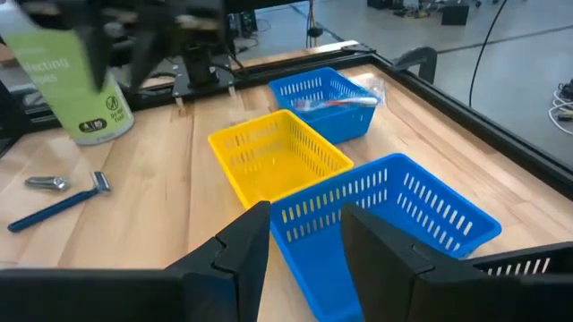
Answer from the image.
Query: which of the point at <70, 230> and the point at <532, 93> does the camera see from farther away
Result: The point at <532, 93> is deeper.
Query: please estimate depth for the point at <273, 108>
I need it in cm.
Result: It's roughly 51.8 centimetres from the lens.
Query: Tell me how far into the scene the point at <32, 110> sits, measured from the camera. I need it in cm.
Result: About 58.0 centimetres.
Query: What distance separates the point at <109, 186> from the camera (cm)?
Result: I'd estimate 39.3 centimetres.
Query: How far away does the point at <296, 113> sit from the point where this was shot (cm)?
Result: 39.4 centimetres from the camera.
Query: please estimate depth for the point at <14, 236>
I need it in cm.
Result: 33.8 centimetres or so.
Query: Report the point-to-point distance between the point at <296, 113> and the point at <109, 186>. I need it in cm.
Result: It's about 27.3 centimetres.
